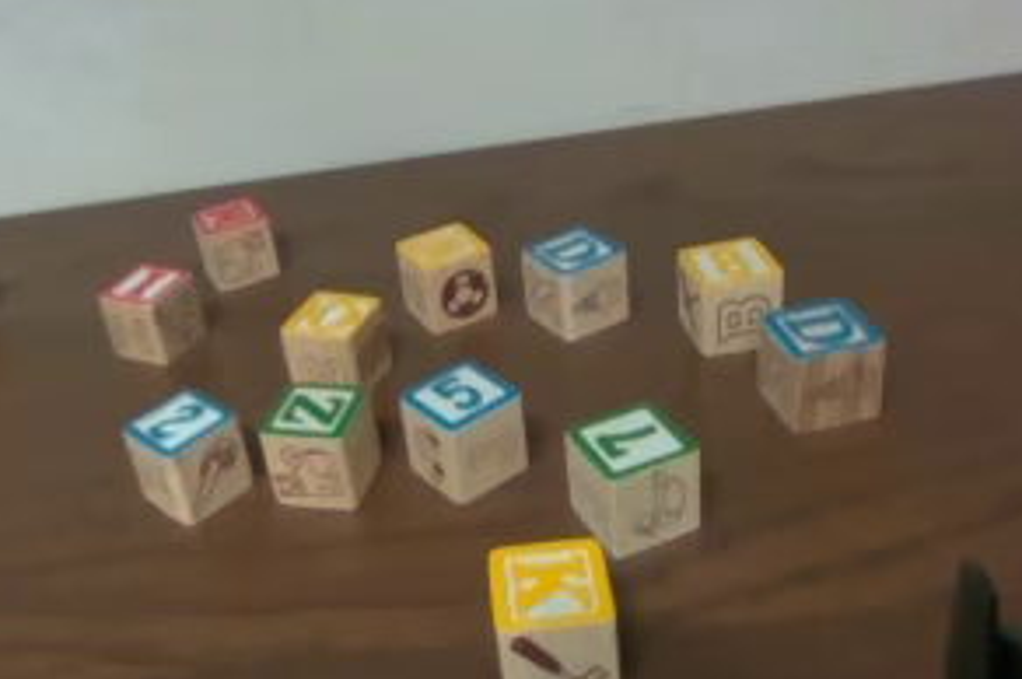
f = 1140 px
the plain yellow-faced cube @ <446, 267> grasp width: 1.5 inches
the plain yellow-faced cube @ <446, 267> camera depth: 17.8 inches
the yellow block @ <547, 579> z-depth: 11.7 inches
measured distance the plain yellow-faced cube @ <446, 267> to the yellow block @ <547, 579>: 7.1 inches
